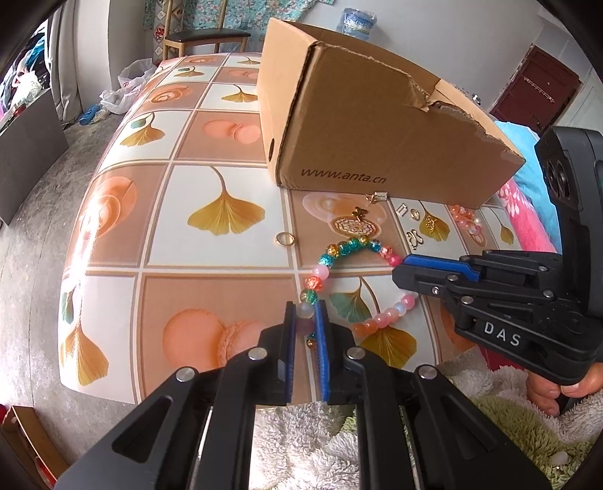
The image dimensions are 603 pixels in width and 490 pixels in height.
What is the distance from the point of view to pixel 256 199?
0.161m

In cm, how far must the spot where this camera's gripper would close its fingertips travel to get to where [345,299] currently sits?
3.0

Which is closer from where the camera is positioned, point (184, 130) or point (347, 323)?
point (347, 323)

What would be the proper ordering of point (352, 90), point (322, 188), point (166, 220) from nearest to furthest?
point (352, 90)
point (166, 220)
point (322, 188)

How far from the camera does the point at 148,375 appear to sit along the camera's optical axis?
0.287 ft

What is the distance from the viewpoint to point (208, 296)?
0.119m

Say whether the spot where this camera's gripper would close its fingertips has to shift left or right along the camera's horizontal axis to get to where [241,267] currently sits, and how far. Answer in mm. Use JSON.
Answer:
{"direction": "left", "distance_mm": 35}

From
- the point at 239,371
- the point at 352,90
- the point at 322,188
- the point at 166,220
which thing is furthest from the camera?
the point at 322,188

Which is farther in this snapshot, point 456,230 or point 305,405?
point 456,230

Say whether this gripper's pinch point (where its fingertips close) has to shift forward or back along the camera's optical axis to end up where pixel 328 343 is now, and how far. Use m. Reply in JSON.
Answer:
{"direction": "back", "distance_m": 0.046}

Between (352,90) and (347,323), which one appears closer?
(352,90)

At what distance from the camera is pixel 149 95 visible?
20.8cm

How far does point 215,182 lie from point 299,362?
0.445 ft

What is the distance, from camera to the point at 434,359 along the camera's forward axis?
5.35 inches

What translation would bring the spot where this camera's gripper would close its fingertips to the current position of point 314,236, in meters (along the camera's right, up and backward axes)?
(0.009, 0.046, -0.028)

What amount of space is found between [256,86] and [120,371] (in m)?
0.346

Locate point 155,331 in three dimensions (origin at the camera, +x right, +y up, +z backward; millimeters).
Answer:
(-77, -41, -100)

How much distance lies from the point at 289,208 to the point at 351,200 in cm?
5.6

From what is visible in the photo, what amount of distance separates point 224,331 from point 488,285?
0.142m

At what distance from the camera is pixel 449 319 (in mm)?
155

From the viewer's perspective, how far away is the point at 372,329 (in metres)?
0.134

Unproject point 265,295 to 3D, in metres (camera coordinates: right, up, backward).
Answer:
(-0.020, -0.024, -0.129)

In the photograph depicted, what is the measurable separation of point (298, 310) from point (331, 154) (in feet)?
0.336

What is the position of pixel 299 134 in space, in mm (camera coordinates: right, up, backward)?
(-1, 72, -127)

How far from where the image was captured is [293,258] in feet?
0.478

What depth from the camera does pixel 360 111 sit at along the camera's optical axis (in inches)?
4.53

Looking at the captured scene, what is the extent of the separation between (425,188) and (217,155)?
0.644ft
